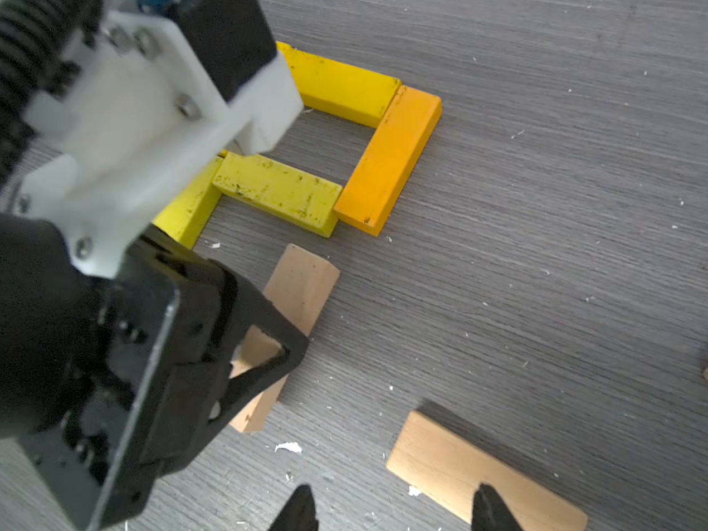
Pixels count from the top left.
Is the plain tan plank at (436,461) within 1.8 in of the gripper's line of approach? nope
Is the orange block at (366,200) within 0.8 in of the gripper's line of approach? nope
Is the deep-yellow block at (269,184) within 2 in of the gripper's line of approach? nope
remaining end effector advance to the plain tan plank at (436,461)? about 6.4 cm
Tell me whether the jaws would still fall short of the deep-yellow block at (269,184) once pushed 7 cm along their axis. yep
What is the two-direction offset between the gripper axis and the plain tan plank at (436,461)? right 1.5 cm, then down 6.2 cm
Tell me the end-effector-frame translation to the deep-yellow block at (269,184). left 9.0 cm, then up 3.5 cm, then forward 18.4 cm
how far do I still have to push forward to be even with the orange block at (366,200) about 16.4 cm
